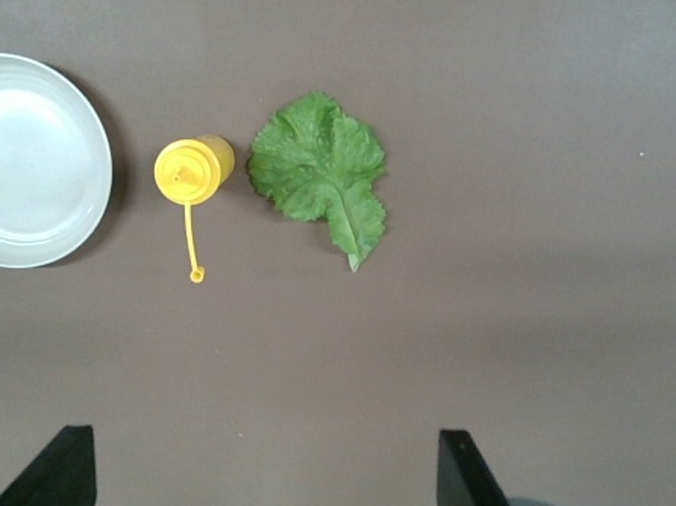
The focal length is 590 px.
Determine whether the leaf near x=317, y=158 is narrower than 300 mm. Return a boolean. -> true
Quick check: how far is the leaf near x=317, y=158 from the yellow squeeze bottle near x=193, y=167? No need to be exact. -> I'd say 163 mm.
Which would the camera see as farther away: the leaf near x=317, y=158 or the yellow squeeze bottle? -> The leaf.
